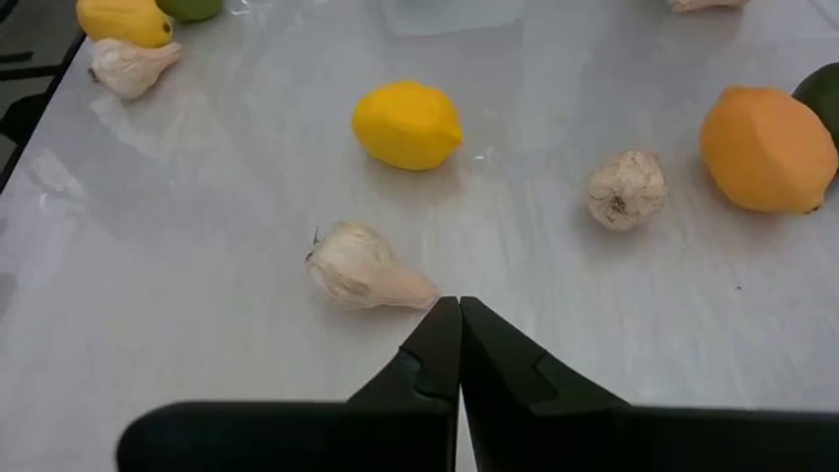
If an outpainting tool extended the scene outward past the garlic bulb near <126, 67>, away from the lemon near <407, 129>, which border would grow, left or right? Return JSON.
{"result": "left"}

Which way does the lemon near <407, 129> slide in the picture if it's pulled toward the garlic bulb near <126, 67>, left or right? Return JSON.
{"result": "left"}

